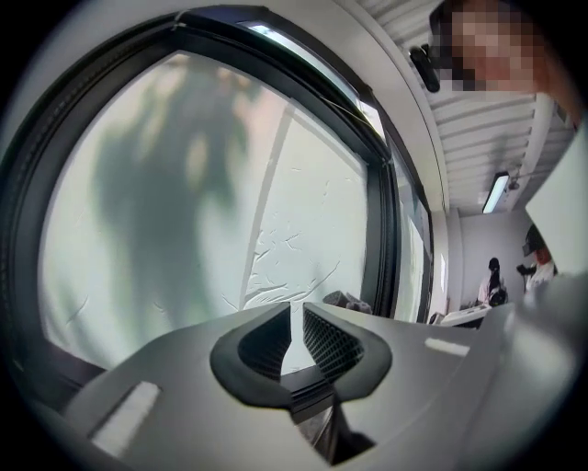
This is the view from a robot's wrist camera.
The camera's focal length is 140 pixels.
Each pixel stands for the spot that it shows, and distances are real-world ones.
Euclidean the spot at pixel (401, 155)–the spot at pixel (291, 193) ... 1833 millimetres
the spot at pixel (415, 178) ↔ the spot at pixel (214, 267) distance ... 2509 millimetres
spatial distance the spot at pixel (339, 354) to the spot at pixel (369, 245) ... 463 millimetres
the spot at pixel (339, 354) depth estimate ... 69 millimetres
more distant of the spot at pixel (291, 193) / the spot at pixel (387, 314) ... the spot at pixel (387, 314)
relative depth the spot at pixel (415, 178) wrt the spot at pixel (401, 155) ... 295 millimetres
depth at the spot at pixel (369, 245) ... 463 millimetres
